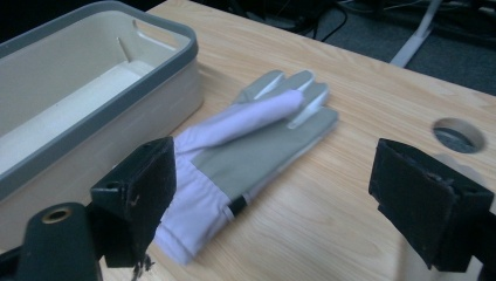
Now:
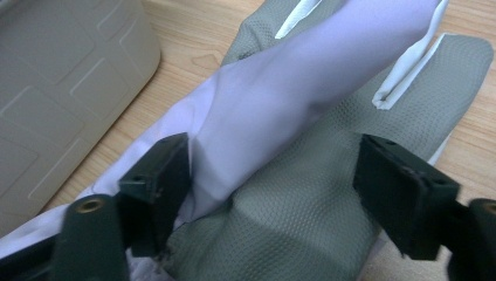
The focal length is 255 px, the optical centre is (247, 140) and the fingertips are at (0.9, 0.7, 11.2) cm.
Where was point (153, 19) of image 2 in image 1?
[204, 83]
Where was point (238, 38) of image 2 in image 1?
[238, 96]
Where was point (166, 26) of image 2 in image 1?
[209, 87]
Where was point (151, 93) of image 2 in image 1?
[196, 115]
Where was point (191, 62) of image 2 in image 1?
[216, 104]
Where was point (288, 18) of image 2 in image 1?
[261, 91]
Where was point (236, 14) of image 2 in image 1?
[241, 85]
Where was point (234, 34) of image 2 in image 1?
[237, 94]
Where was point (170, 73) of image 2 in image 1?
[205, 108]
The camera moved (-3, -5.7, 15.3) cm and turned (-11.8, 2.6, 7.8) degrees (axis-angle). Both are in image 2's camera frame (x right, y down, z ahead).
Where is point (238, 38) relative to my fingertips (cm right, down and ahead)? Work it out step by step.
Match in image 1: (238, 96)
Lens distortion: small
Corrected for the turn = (238, 96) rotated by (11.8, -2.6, -7.8) degrees = (216, 42)
Disparity in x = 216 - 238 = -22 px
Pixels from centre = 216 - 247 = -31 px
Depth = (focal length * move right - pixels from centre * move ahead) / disparity = (255 * (-3) - (-31) * 15.3) / (-22) = (-765 - (-474.3)) / (-22) = -290.7 / (-22) = 13.2 cm
Right of the camera = (x - centre x) * depth / focal length = (238 - 247) * 13.2 / 255 = -0.5 cm
Down from the camera = (y - centre y) * depth / focal length = (38 - 140) * 13.2 / 255 = -5.3 cm
Offset = (right, down, depth) - fingertips = (-0.5, -5.3, 13.2) - (0.9, 0.7, 11.2) = (-1.4, -6.0, 2.0) cm
Would closing now pinch that exact spot? no
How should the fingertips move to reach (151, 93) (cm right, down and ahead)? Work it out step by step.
Match in image 1: (196, 115)
Lens distortion: small
Corrected for the turn = (196, 115) rotated by (11.8, -2.6, -7.8) degrees = (175, 68)
Disparity in y = 68 - 93 = -25 px
Pixels from centre = 68 - 140 = -72 px
Depth = (focal length * move down - pixels from centre * move ahead) / disparity = (255 * (-5.7) - (-72) * 15.3) / (-25) = (-1453.5 - (-1101.6)) / (-25) = -351.9 / (-25) = 14.1 cm
Right of the camera = (x - centre x) * depth / focal length = (151 - 247) * 14.1 / 255 = -5.3 cm
Down from the camera = (y - centre y) * depth / focal length = (93 - 140) * 14.1 / 255 = -2.6 cm
Offset = (right, down, depth) - fingertips = (-5.3, -2.6, 14.1) - (0.9, 0.7, 11.2) = (-6.2, -3.3, 2.9) cm
Would closing now pinch that exact spot? no
